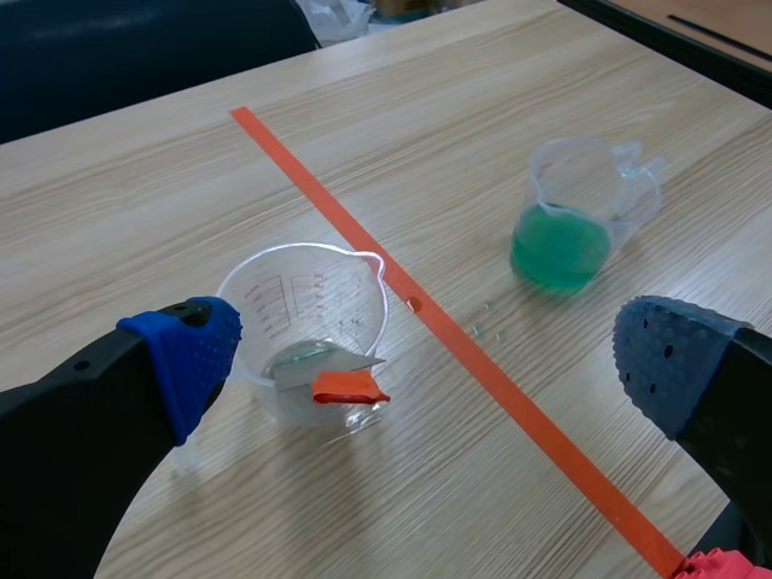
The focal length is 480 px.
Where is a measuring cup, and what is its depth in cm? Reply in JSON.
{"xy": [591, 196], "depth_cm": 38.2}
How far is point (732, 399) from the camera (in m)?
0.078
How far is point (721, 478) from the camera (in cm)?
8.2
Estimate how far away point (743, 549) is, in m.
0.273
